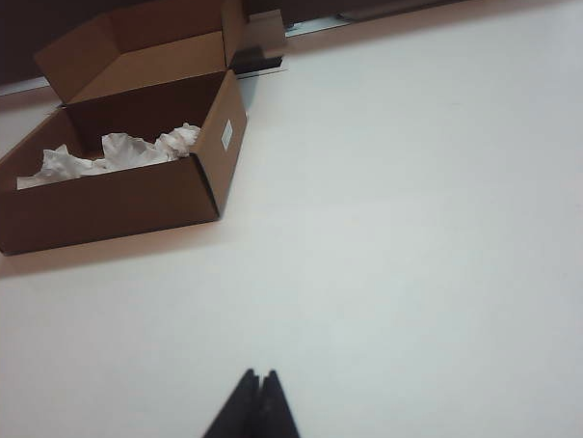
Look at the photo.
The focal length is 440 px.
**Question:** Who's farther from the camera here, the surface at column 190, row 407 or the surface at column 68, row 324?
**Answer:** The more distant is the surface at column 68, row 324.

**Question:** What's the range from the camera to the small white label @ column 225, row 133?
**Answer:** Estimated at 0.407 metres.

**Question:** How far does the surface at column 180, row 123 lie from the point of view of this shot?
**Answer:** I'd say 0.505 metres.

